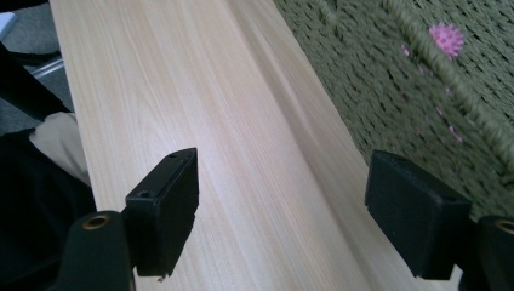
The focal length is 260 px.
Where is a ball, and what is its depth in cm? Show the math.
Position in the image: (446, 36)
Opposite edges: (436, 25), (460, 49)
Span in the image = sqrt((460 - 436)**2 + (49 - 25)**2) = 34 px
Actual span ~ 2.5 cm
Distance = focal length * actual span / span in the image = 260 * 2.5 / 34 = 19.1 cm
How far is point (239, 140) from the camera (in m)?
0.23
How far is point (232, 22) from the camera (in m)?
0.27
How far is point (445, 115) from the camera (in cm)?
10.7
